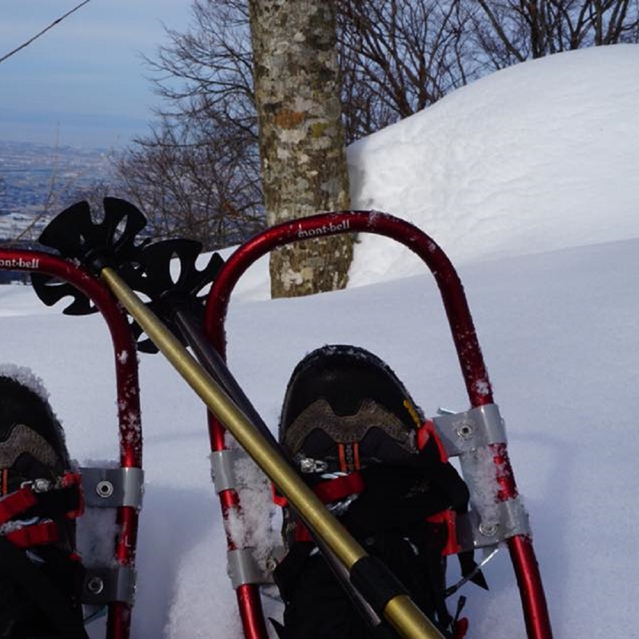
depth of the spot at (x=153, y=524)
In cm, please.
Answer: 110 centimeters
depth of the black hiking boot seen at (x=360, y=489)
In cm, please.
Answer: 93 centimeters
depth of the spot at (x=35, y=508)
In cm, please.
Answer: 95 centimeters
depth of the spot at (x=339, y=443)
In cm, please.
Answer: 97 centimeters
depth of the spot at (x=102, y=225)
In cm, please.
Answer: 102 centimeters
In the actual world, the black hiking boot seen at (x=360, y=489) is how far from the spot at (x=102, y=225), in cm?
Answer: 28 centimeters
